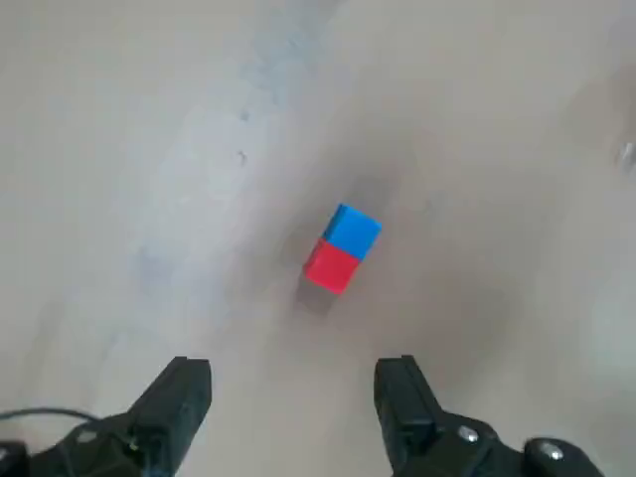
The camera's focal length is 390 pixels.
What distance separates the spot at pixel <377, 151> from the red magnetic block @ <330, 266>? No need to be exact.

Around 11 cm.

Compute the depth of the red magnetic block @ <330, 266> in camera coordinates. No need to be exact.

Somewhere near 32 cm.

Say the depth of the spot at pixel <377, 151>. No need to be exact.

That's 35 cm.

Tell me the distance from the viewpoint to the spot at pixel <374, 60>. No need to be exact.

It's about 33 cm away.

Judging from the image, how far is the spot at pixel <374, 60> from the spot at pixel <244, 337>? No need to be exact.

About 27 cm, straight-line.

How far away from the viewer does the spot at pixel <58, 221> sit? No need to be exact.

32 cm, roughly.

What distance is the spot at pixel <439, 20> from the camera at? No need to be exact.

That's 34 cm.

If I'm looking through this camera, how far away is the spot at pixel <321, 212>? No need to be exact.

Around 35 cm.

